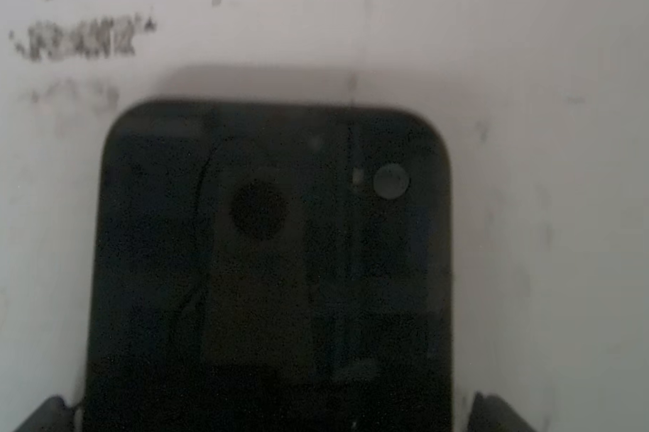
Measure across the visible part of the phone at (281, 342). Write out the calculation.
Physical size ~ 7.2 cm
Edges: (89, 340), (450, 344)
Apparent size = sqrt((450 - 89)**2 + (344 - 340)**2) = 361 px
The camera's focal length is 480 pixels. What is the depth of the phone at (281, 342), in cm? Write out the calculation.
Depth = focal length * physical size / apparent size = 480 * 7.2 / 361 = 9.6 cm
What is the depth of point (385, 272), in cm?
9.7
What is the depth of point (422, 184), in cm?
9.9
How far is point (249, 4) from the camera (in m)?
0.112
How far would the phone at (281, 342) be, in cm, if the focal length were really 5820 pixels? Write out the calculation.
Depth = focal length * physical size / apparent size = 5820 * 7.2 / 361 = 116.1 cm
